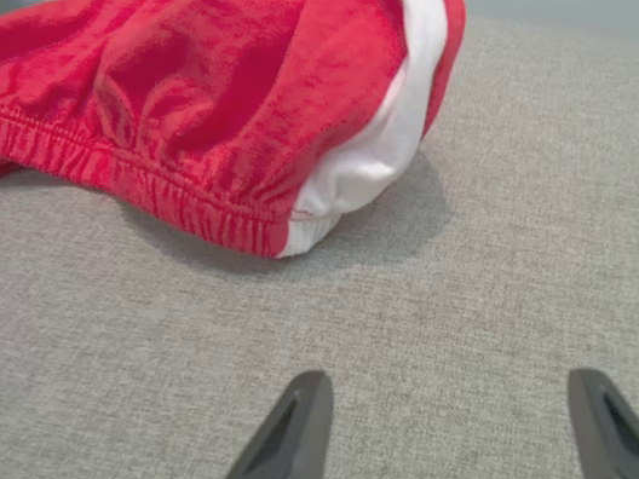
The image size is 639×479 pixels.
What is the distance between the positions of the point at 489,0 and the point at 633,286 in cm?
55.4

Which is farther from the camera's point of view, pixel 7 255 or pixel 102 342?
pixel 7 255

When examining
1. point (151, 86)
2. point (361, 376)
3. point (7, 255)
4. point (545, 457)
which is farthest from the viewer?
point (7, 255)

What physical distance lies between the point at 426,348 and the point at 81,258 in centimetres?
11.7

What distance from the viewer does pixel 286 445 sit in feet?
0.284

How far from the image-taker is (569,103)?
280 millimetres

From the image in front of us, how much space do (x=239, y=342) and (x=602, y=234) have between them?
0.128 meters

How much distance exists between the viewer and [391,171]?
17.8 cm

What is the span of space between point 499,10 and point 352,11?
546 mm

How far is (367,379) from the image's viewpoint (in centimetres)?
16.5

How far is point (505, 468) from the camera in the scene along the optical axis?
0.461 feet

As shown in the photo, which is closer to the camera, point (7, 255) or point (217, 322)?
point (217, 322)

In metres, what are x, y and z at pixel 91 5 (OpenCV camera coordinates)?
(-0.084, -0.087, 0.258)

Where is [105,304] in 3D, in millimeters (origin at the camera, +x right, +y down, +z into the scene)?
(-63, 20, 198)

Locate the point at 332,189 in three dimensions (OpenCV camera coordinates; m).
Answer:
(0.004, -0.014, 0.184)

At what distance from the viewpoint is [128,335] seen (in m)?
0.188

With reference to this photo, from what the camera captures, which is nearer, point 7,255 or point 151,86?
point 151,86

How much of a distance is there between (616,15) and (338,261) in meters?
0.569

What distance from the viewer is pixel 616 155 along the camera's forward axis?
0.782 feet

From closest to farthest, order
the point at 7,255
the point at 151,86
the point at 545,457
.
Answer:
the point at 545,457
the point at 151,86
the point at 7,255

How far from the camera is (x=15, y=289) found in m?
0.208

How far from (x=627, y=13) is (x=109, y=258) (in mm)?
606

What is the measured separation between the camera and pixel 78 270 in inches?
8.34
